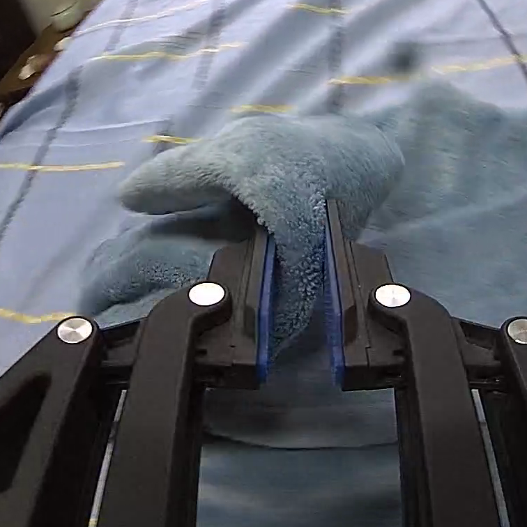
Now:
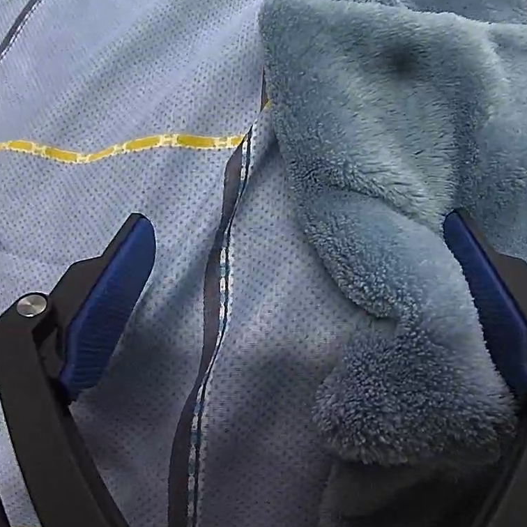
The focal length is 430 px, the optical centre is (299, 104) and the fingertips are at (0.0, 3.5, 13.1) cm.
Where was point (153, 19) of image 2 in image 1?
[71, 236]
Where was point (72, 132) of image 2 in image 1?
[29, 306]
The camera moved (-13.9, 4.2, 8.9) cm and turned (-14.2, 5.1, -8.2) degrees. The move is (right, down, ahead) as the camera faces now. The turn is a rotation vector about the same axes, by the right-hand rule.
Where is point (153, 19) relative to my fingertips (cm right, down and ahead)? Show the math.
Match in image 1: (71, 236)
Lens distortion: too large to triangulate
Depth by eye ≈ 19.2 cm
Right of the camera ≈ -6.9 cm
Down from the camera ≈ -4.0 cm
Offset = (right, down, depth) - fingertips = (-6.9, -4.0, 19.2) - (0.0, 3.5, 13.1) = (-6.9, -7.5, 6.1) cm
Would the fingertips close on that exact spot? no
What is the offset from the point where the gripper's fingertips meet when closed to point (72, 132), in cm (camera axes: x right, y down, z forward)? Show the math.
Match in image 1: (29, 306)
Lens distortion: too large to triangulate
Depth by eye ≈ 15.6 cm
Right of the camera ≈ -9.1 cm
Down from the camera ≈ 1.1 cm
Offset = (right, down, depth) - fingertips = (-9.1, 1.1, 15.6) - (0.0, 3.5, 13.1) = (-9.1, -2.4, 2.5) cm
Would the fingertips close on that exact spot? no
